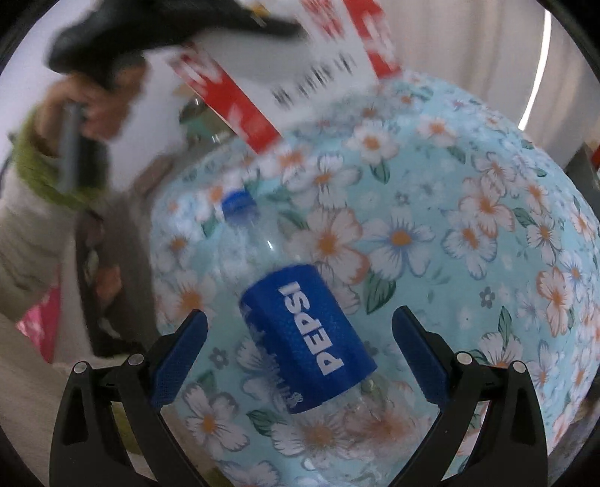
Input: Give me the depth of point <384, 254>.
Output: 18.1cm
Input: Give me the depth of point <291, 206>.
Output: 22.0cm
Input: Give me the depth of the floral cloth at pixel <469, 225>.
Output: 17.4cm
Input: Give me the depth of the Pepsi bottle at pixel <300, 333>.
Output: 11.8cm
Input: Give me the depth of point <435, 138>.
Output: 22.5cm
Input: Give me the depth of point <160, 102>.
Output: 99.9cm
